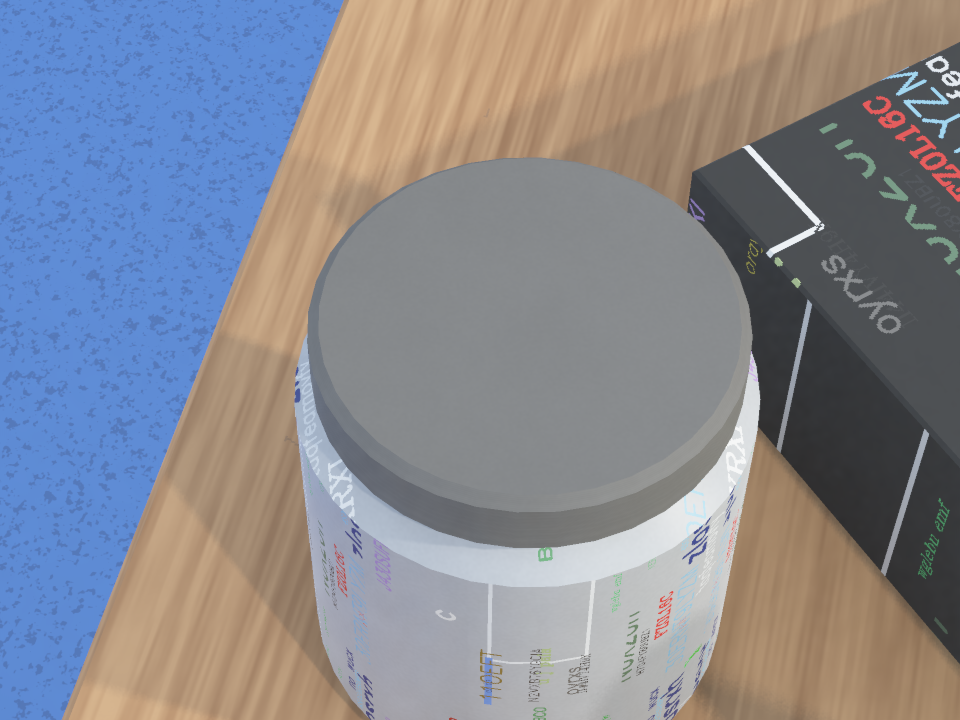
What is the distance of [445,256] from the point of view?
0.372m

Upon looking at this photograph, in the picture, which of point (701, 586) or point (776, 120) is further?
point (776, 120)

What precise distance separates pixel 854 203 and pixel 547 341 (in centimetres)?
10.5

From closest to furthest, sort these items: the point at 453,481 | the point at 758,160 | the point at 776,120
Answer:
the point at 453,481 < the point at 758,160 < the point at 776,120

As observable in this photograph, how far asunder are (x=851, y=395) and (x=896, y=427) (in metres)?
0.014

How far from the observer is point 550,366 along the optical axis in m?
0.358

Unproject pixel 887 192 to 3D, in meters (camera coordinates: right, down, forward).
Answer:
(0.083, -0.034, 0.440)

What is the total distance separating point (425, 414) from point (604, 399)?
0.097 feet

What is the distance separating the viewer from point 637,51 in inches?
21.20

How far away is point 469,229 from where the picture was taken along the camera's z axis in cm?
37.5

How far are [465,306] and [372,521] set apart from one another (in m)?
0.040

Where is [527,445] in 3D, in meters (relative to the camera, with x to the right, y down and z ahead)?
(0.008, 0.014, 0.348)

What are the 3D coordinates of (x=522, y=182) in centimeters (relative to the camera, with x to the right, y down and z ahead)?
(0.8, -3.2, 38.2)

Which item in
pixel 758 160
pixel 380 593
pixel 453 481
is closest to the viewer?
pixel 453 481

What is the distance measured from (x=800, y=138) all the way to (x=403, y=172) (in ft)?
0.353

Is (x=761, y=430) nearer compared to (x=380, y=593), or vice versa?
(x=380, y=593)

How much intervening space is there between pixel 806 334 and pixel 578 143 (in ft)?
0.358

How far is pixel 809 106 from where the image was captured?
20.77 inches

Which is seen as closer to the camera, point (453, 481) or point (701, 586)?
point (453, 481)

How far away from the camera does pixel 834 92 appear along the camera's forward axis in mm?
530

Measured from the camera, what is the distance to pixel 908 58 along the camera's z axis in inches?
21.16

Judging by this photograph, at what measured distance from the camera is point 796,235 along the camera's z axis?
43.3cm

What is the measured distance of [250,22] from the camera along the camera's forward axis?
165.7cm
